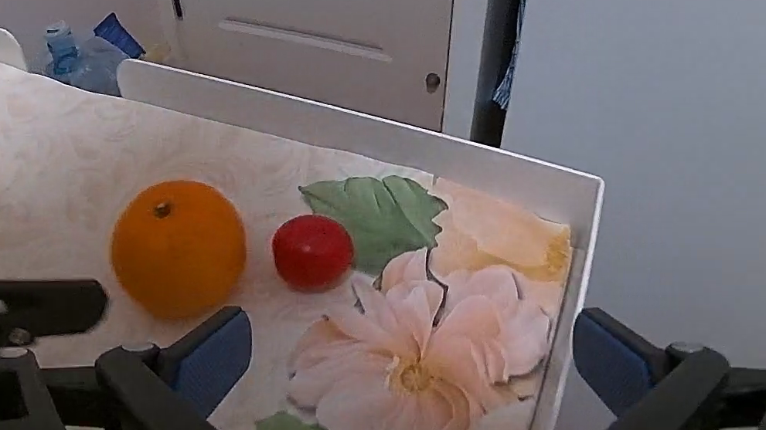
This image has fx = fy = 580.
<question>Measure the width of the red fruit at [312, 249] from the image. Use cm. Round it.</question>
<answer>3 cm</answer>
<question>How far away from the viewer does the red fruit at [312, 249] sit? Use cm. Round it.</question>
<answer>23 cm</answer>
